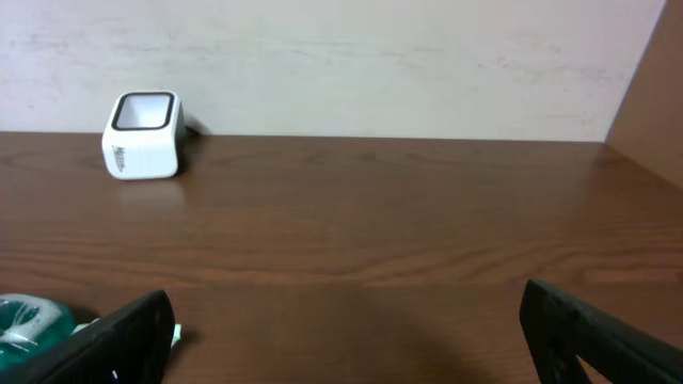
I need to center on the teal bottle at pixel (x=36, y=320). Shift left or right?
A) right
B) left
-> B
Tell me how far into the scene the teal bottle at pixel (x=36, y=320) sits, measured from the camera.
A) 0.235 m
B) 0.150 m
C) 0.096 m
-> A
